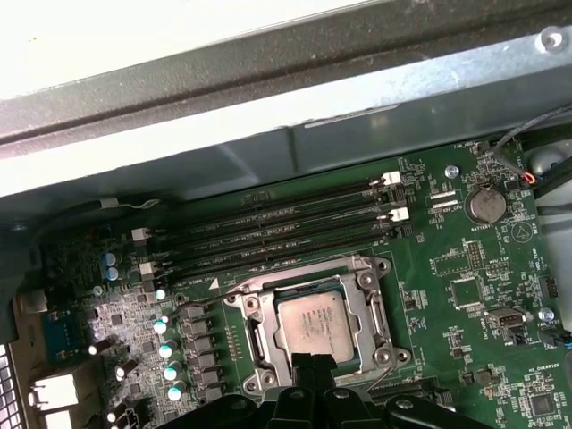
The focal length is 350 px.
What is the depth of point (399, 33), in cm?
6.4
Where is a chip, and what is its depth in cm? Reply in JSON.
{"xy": [315, 323], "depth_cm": 20.6}
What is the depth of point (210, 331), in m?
0.218
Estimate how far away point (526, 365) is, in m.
0.207
